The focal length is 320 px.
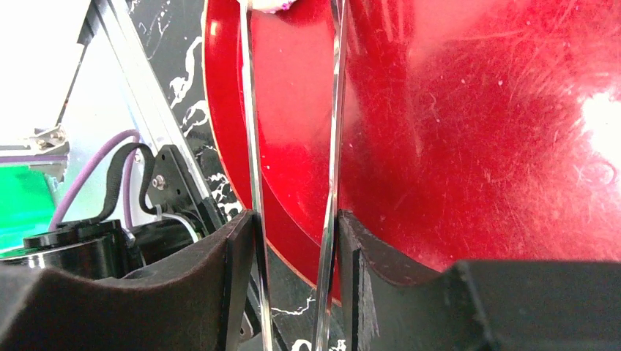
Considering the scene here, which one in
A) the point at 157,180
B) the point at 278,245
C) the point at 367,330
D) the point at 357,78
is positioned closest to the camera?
the point at 367,330

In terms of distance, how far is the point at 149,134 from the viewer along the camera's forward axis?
33.5 cm

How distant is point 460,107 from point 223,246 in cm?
12.7

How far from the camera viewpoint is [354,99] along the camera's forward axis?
0.612ft

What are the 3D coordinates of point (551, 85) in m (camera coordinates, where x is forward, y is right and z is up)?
(0.132, 0.101, 0.039)

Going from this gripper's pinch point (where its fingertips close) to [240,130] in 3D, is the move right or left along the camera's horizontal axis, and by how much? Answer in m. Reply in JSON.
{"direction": "left", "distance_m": 0.045}

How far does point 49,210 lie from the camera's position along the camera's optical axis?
537 millimetres

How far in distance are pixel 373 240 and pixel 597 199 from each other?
0.10 meters

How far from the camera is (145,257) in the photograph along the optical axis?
0.792ft

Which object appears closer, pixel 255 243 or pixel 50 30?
pixel 255 243

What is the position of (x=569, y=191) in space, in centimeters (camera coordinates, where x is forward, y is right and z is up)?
(13.3, 10.9, -0.6)

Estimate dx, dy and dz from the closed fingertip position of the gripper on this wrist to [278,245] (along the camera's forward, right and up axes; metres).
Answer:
(0.057, -0.013, -0.026)

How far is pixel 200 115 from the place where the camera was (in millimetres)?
280

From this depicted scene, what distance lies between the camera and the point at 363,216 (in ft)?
0.63

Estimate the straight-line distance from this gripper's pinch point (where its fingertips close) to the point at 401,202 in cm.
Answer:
6.4

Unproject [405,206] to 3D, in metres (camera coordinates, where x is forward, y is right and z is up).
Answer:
(0.175, 0.052, -0.015)

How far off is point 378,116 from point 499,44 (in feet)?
0.21

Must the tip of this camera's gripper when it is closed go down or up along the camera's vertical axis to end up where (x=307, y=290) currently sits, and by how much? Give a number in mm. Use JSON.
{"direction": "down", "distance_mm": 63}

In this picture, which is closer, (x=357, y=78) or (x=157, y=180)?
(x=357, y=78)

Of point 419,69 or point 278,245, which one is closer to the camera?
point 419,69

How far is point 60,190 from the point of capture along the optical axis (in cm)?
52.1

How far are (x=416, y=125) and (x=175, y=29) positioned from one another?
9.47 inches

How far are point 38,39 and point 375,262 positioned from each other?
489 mm

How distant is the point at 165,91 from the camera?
0.31m

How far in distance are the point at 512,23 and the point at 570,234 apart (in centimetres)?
9.5

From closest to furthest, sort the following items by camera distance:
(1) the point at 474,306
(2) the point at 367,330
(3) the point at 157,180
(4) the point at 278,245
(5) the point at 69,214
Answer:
(1) the point at 474,306 < (2) the point at 367,330 < (4) the point at 278,245 < (3) the point at 157,180 < (5) the point at 69,214

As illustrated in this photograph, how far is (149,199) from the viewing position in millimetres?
335
